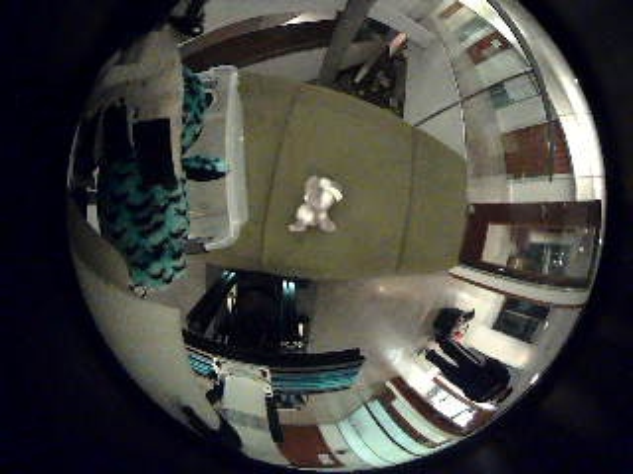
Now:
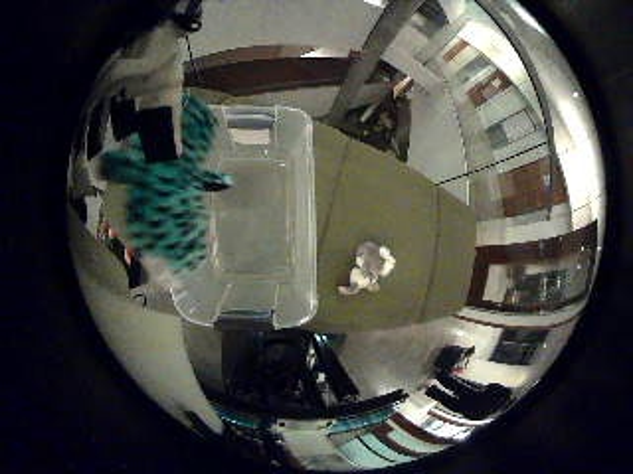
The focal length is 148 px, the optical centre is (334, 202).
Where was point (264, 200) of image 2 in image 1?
[218, 148]
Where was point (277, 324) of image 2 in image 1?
[206, 242]
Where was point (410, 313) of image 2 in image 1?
[383, 261]
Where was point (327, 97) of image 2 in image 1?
[315, 59]
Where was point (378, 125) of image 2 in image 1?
[375, 85]
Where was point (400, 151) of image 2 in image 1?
[399, 109]
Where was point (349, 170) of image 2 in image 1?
[299, 111]
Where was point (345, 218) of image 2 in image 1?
[294, 156]
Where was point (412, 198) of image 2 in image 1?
[376, 136]
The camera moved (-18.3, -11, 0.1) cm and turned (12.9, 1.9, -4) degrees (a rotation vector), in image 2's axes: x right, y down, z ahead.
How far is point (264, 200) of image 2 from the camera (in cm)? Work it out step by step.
Same point in image 1: (218, 148)
Lens distortion: too large to triangulate
Depth: about 42.1 cm
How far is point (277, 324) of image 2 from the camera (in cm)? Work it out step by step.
Same point in image 1: (206, 242)
Lens distortion: too large to triangulate
Depth: about 21.5 cm
